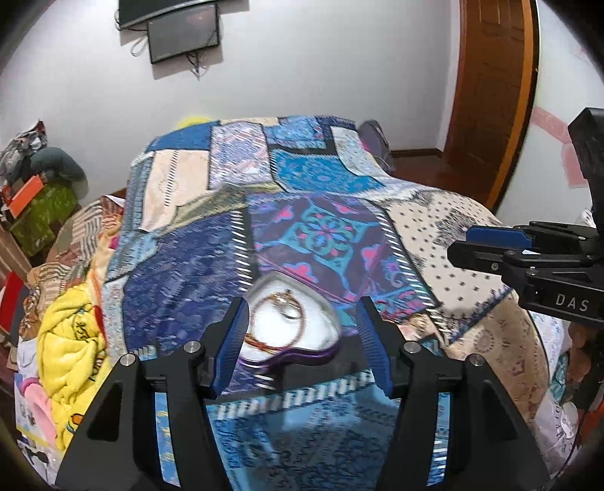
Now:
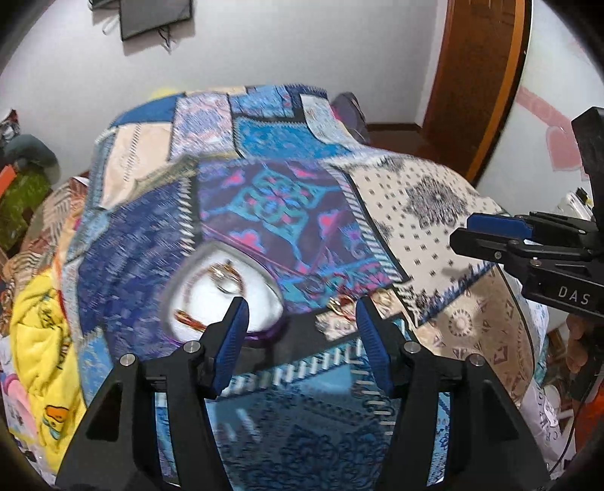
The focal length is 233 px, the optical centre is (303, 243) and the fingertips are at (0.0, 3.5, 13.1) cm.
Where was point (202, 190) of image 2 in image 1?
[254, 223]
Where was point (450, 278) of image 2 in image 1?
[475, 302]
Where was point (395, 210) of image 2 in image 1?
[427, 242]
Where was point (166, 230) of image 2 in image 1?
[222, 259]
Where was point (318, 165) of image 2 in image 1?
[356, 200]
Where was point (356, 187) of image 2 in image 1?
[392, 222]
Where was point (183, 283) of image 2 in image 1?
[247, 308]
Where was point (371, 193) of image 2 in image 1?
[406, 228]
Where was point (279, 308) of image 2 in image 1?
[335, 332]
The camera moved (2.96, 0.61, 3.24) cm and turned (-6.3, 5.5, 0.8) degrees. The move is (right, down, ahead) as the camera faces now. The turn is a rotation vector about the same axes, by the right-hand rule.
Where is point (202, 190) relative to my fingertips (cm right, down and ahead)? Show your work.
Same point in image 1: (254, 223)
Lens distortion: too large to triangulate
Estimated depth ≈ 26.2 cm
Right of the camera ≈ -12.4 cm
Down from the camera ≈ -6.5 cm
From the fingertips = (right, down, depth) - fingertips = (-12.4, -6.5, 26.2) - (0.0, 3.5, 13.1) = (-12.4, -10.0, 13.1) cm
Would the fingertips close on that exact spot? no
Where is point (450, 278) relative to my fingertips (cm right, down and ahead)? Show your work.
Same point in image 1: (475, 302)
Lens distortion: too large to triangulate
Estimated depth ≈ 21.1 cm
Right of the camera ≈ 15.8 cm
Down from the camera ≈ 3.7 cm
From the fingertips = (right, down, depth) - fingertips = (15.8, 3.7, 21.1) - (0.0, 3.5, 13.1) = (15.8, 0.2, 8.0) cm
Would the fingertips close on that exact spot? no
